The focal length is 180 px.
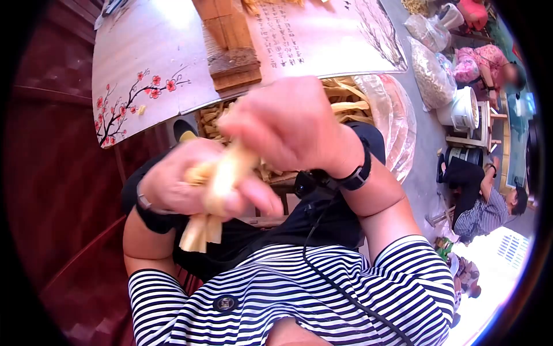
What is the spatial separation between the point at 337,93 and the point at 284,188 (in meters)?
0.289

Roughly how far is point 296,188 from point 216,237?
0.115 m

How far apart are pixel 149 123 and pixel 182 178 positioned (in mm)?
151

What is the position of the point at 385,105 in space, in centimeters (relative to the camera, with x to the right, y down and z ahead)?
(27.0, -13.0, 33.8)

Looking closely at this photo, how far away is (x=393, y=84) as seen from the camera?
37.0 cm

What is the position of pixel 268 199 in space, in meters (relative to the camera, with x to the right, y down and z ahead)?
(-0.002, 0.027, 0.119)

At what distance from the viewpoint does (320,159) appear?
136 mm

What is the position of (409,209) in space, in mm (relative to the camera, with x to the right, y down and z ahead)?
(231, 81, 220)

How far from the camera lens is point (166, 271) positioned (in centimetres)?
20.8

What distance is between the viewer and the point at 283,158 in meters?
0.130

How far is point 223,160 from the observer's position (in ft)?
0.402

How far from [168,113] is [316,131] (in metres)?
0.198

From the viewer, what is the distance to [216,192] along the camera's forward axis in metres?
0.116

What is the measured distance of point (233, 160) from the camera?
12.3 centimetres

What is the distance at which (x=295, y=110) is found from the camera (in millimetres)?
109

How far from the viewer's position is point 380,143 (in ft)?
0.977
